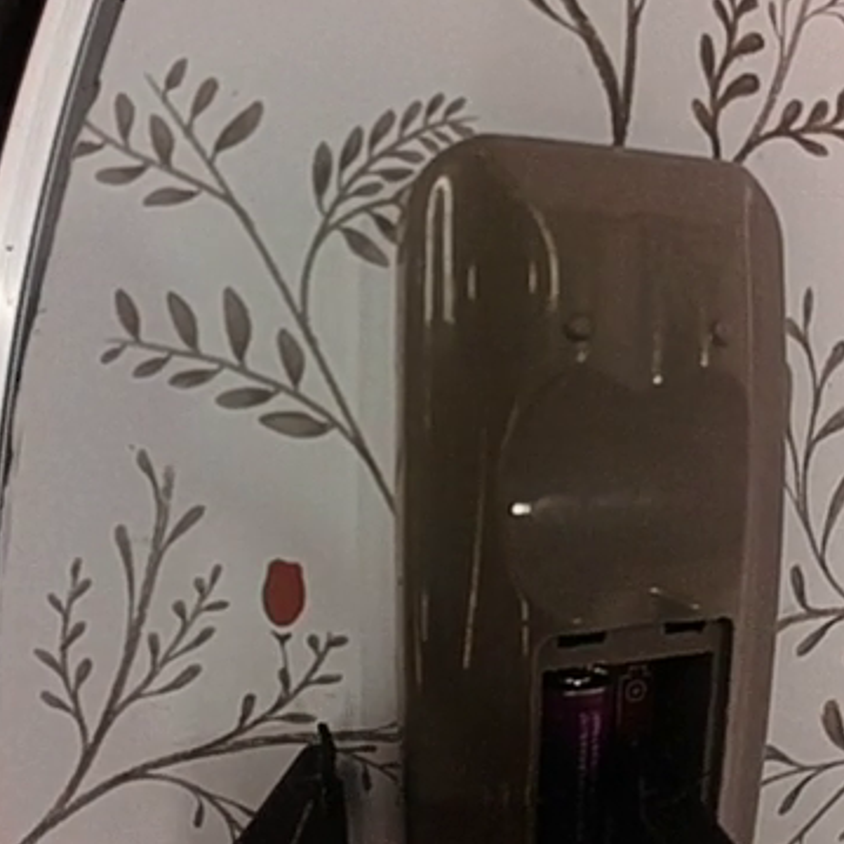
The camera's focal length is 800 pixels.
Prompt: For alignment with the dark battery at x=581, y=692, how should the TCP move sideways and vertically in the tool frame? Report lengths in cm. Answer in JSON. Use signs: + is left and up.
Response: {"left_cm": -1.1, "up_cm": 1.9}

